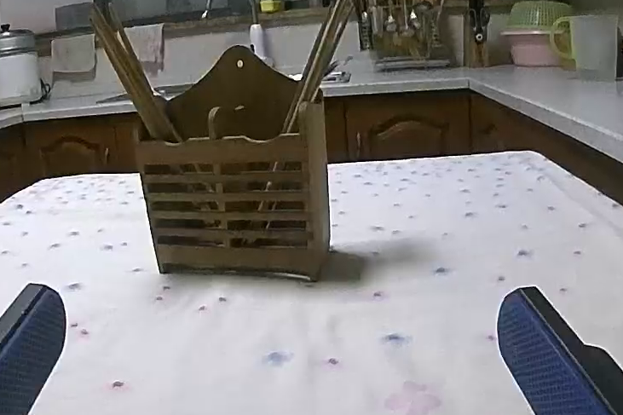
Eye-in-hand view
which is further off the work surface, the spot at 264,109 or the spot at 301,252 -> It's the spot at 264,109.
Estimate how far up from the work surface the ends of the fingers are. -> The tips are 0.124 m up.
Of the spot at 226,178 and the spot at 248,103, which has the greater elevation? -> It's the spot at 248,103.
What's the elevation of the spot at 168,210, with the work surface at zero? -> It's 0.054 m up.
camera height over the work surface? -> The camera is at 0.183 m.
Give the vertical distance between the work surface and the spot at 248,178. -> It's 0.081 m up.
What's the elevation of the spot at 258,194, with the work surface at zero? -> Its height is 0.069 m.
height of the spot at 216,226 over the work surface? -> Its height is 0.041 m.
